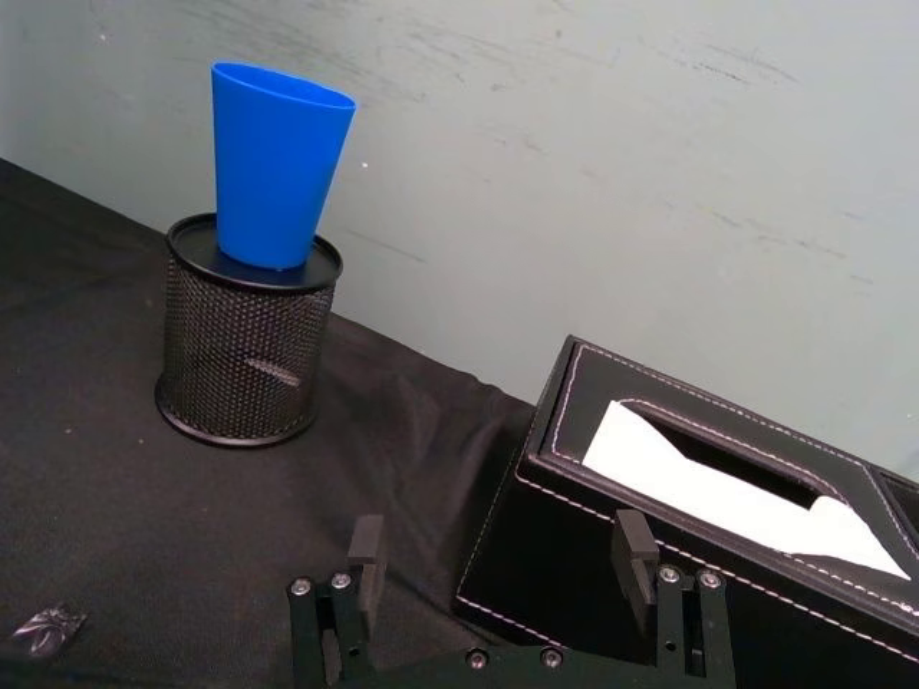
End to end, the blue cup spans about 9 centimetres.
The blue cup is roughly 5 centimetres across.
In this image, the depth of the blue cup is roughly 23 centimetres.
